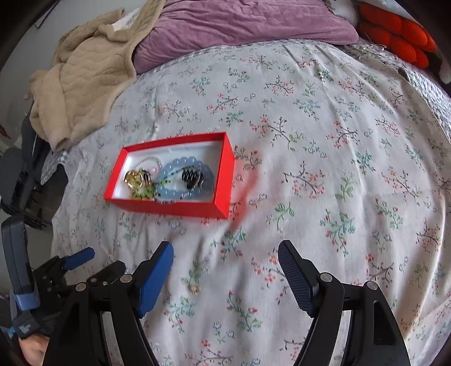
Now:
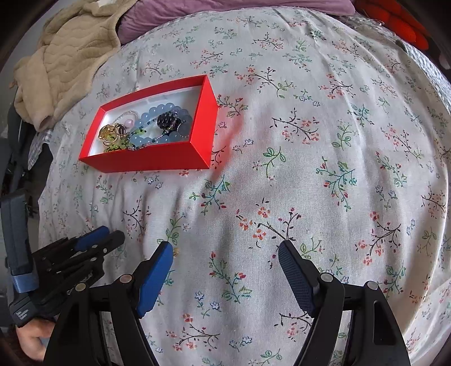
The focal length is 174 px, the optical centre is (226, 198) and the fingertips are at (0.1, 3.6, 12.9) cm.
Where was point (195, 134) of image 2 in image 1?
[218, 195]
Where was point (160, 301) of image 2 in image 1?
[181, 329]
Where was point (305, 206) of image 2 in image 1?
[309, 254]
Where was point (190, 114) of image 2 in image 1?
[211, 171]
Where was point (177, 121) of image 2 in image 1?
[200, 178]
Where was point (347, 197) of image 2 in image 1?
[346, 244]
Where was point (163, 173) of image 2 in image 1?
[186, 220]
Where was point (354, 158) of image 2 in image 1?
[354, 208]
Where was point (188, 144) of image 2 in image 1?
[213, 205]
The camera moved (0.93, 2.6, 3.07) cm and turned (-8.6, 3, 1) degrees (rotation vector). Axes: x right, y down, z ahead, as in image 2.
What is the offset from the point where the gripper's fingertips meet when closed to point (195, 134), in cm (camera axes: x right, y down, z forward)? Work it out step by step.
In image 1: (218, 195)
Lens distortion: too large to triangulate
Depth by eye ≈ 14.2 cm
Right of the camera ≈ -2.7 cm
Down from the camera ≈ -5.5 cm
From the fingertips = (right, down, depth) - fingertips = (-2.7, -5.5, 14.2) - (0.1, 3.6, 12.9) = (-2.8, -9.1, 1.3) cm
Between the fingers? no
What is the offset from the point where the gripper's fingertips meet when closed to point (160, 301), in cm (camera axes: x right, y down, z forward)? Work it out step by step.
In image 1: (181, 329)
Lens distortion: too large to triangulate
Depth by eye ≈ 15.5 cm
Right of the camera ≈ -7.1 cm
Down from the camera ≈ 11.1 cm
From the fingertips = (right, down, depth) - fingertips = (-7.1, 11.1, 15.5) - (0.1, 3.6, 12.9) = (-7.2, 7.5, 2.6) cm
Between the fingers? no
